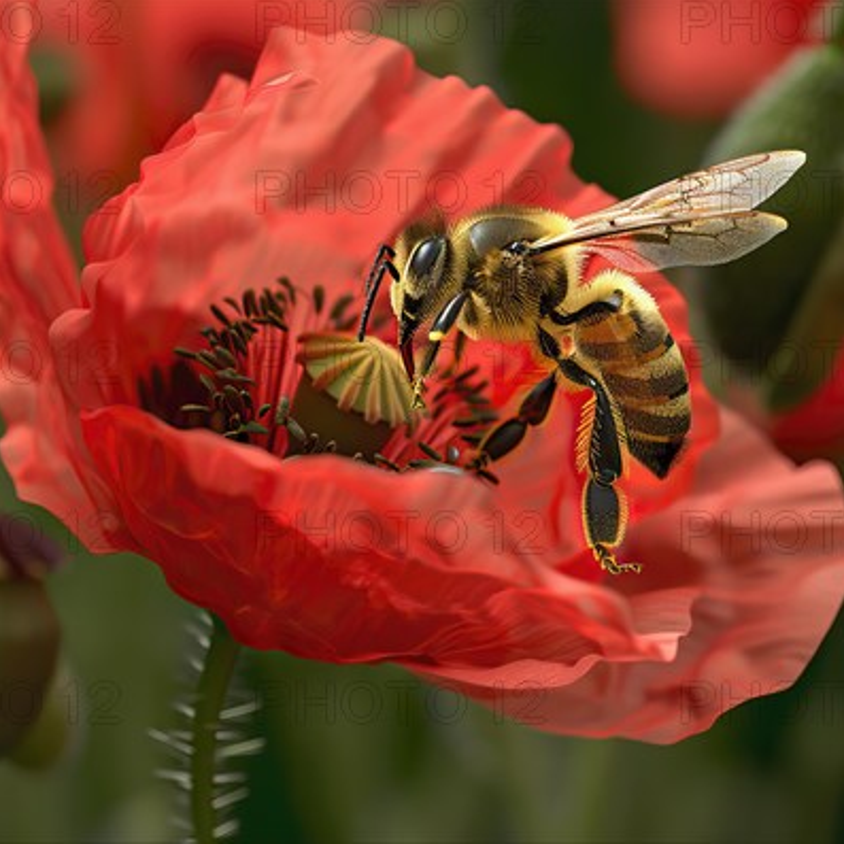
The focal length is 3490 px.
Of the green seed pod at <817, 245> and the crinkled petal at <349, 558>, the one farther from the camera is the green seed pod.
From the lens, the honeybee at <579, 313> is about 16.5cm away.
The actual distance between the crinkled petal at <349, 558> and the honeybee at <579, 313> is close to 2.4cm.
